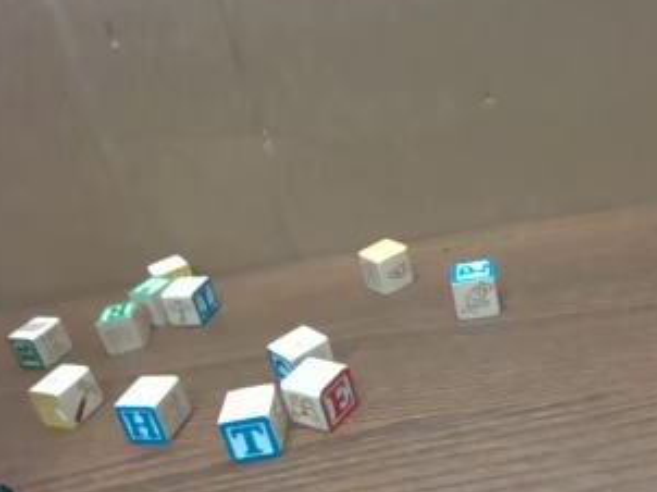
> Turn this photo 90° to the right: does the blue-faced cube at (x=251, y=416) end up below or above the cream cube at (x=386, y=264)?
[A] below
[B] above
[B]
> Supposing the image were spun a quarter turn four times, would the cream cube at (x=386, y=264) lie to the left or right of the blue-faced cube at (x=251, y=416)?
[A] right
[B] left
[A]
